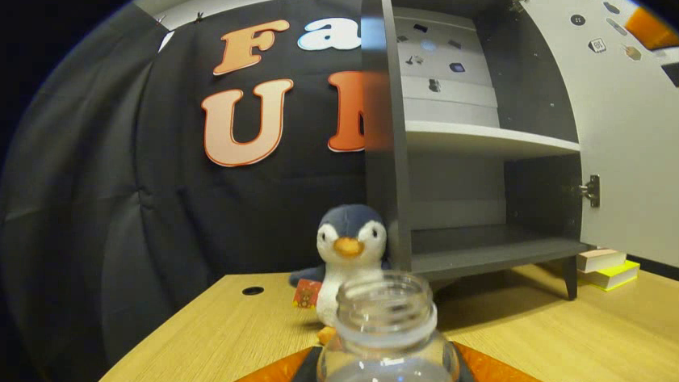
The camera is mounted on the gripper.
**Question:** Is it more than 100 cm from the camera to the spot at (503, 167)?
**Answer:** No

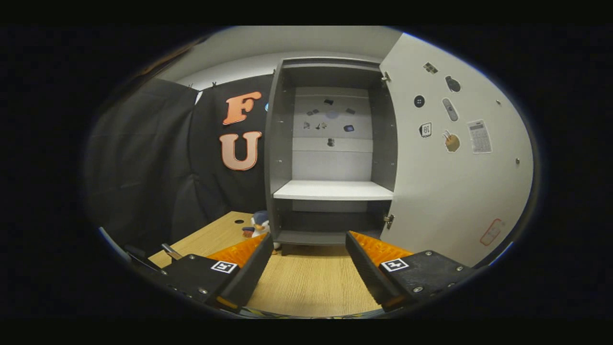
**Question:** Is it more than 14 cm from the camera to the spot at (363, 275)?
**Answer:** No

